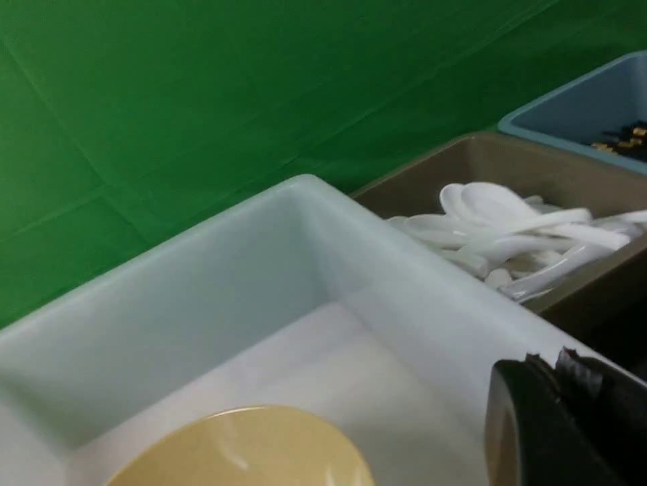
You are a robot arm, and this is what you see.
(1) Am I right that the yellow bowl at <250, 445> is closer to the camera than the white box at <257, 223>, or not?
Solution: Yes
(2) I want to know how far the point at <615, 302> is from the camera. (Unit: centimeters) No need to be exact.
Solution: Around 50 centimetres
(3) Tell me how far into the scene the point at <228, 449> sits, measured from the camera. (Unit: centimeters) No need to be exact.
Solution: Around 43 centimetres
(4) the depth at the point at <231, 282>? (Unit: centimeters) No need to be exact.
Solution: Around 64 centimetres
